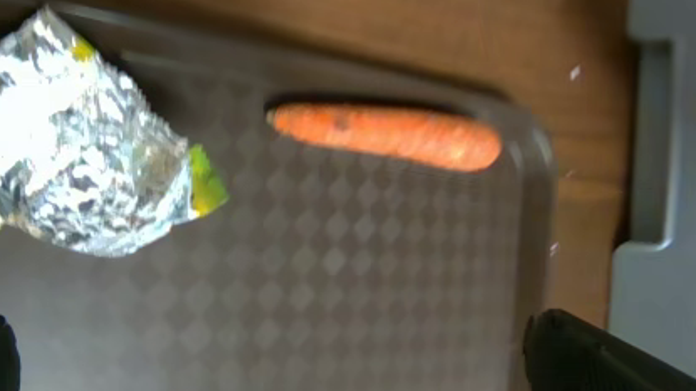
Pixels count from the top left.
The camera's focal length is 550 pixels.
Prompt: How far apart sideways are the gripper tips and the foil wrapper, and in what direction (inches)? Reply in plain English.
Response: 3.0 inches to the left, approximately.

Prompt: What's the distance from my viewpoint to the foil wrapper (inches)? Reply in plain English.
Response: 7.4 inches, roughly.

